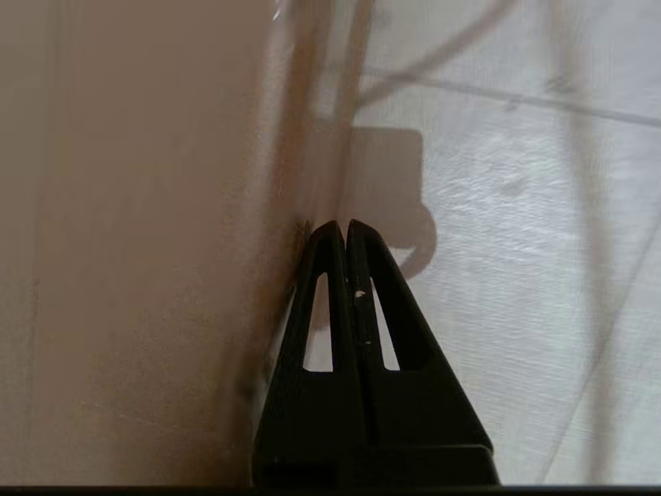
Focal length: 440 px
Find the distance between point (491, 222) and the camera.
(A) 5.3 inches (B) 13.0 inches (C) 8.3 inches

(C) 8.3 inches

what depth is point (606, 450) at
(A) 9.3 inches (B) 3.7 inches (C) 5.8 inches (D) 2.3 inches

(A) 9.3 inches

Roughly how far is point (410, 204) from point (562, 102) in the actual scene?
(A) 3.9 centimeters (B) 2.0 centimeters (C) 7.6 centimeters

(C) 7.6 centimeters

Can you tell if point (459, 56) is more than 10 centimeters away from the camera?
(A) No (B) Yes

(B) Yes

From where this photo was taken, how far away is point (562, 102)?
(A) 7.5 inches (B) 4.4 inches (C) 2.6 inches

(A) 7.5 inches

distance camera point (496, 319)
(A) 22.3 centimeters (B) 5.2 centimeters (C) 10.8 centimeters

(A) 22.3 centimeters

